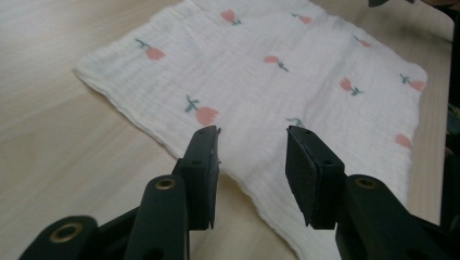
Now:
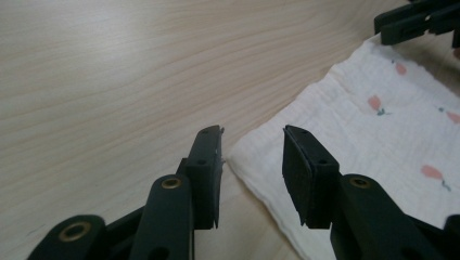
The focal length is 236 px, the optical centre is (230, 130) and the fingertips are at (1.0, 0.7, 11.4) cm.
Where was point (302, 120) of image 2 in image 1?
[151, 35]
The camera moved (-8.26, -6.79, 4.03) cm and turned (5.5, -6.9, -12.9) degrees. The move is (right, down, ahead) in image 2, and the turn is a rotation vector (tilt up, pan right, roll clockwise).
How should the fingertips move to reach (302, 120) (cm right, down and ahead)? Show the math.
Same point in image 1: (151, 35)
Lens distortion: small
Without the rotation = (151, 35) rotated by (-5.5, 6.9, 12.9) degrees = (203, 51)
Shift in x = 203 − 302 = -99 px
Pixels from centre = 203 − 230 = -27 px
Depth = (focal length × move right − pixels from centre × move ahead) / shift = (236 × (-8.26) − (-27) × 4.03) / (-99) = (-1949.36 − (-108.81)) / (-99) = -1840.55 / (-99) = 18.6 cm
Right of the camera = (x − centre x) × depth / focal length = (302 − 230) × 18.6 / 236 = 5.7 cm
Down from the camera = (y − centre y) × depth / focal length = (120 − 130) × 18.6 / 236 = -0.8 cm
Offset = (right, down, depth) − fingertips = (5.7, -0.8, 18.6) − (1.0, 0.7, 11.4) = (4.7, -1.5, 7.2) cm
Between the fingers? no
